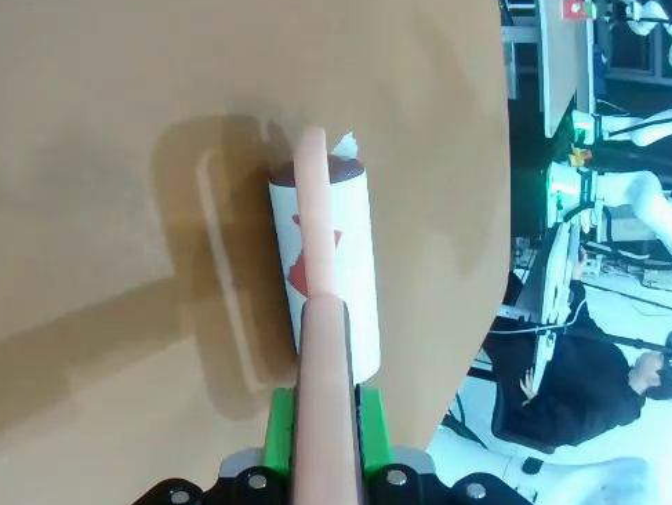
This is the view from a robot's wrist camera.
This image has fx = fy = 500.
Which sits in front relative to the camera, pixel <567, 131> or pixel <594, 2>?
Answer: Pixel <594, 2> is in front.
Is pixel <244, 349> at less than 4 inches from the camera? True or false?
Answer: false
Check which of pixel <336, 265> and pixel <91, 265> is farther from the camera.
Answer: I'd go with pixel <336, 265>.
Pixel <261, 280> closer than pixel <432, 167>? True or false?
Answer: true
